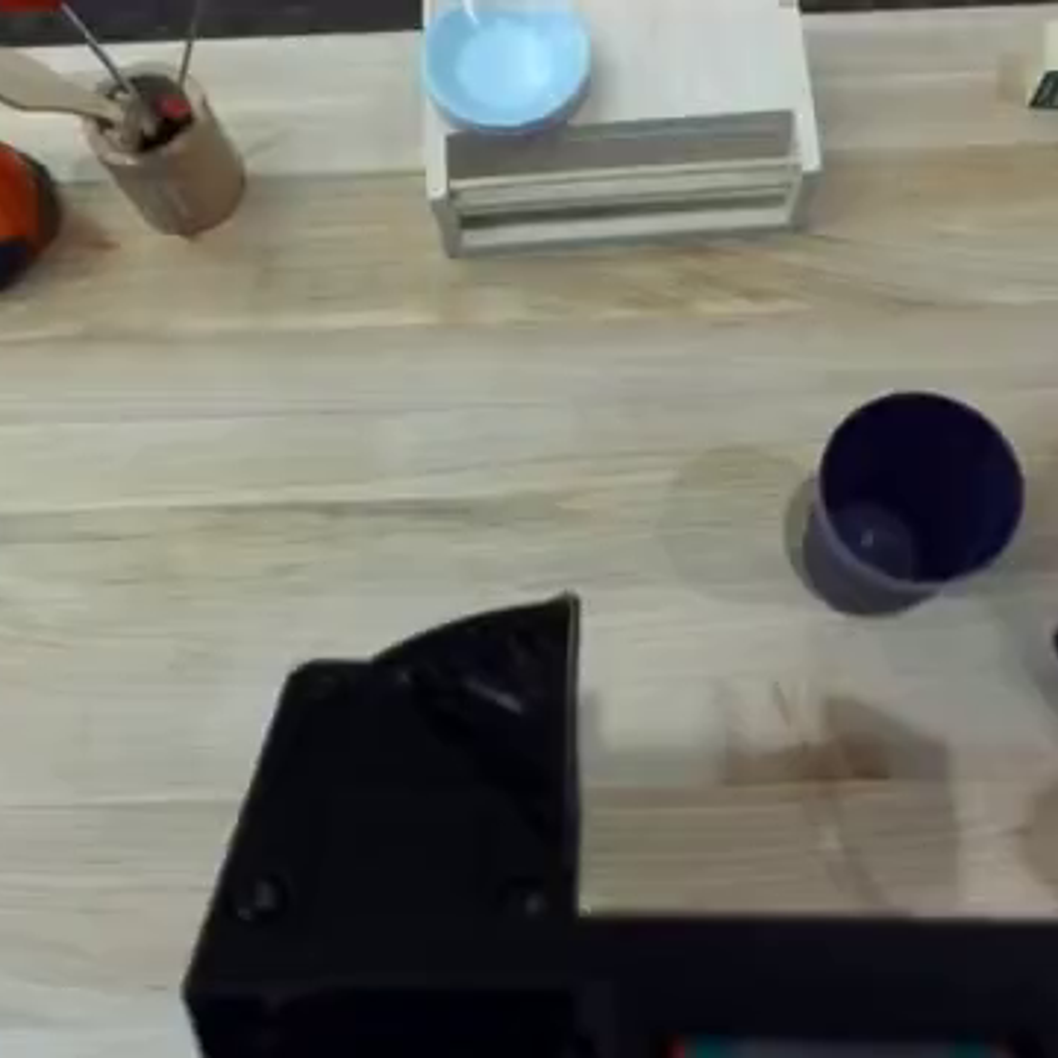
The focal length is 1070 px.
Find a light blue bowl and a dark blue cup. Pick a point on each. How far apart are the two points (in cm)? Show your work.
Light blue bowl: at (509, 57), depth ≈ 50.2 cm
Dark blue cup: at (915, 518), depth ≈ 48.6 cm
Difference across the image ≈ 28.5 cm
Depth difference = 50.2 − 48.6 = 1.6 cm
Straight-line distance = √(difference across the image² + depth difference²) = √(28.5² + 1.6²) = 28.5 cm
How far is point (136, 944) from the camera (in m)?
0.460
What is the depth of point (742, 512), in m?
0.507
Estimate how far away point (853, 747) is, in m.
0.475
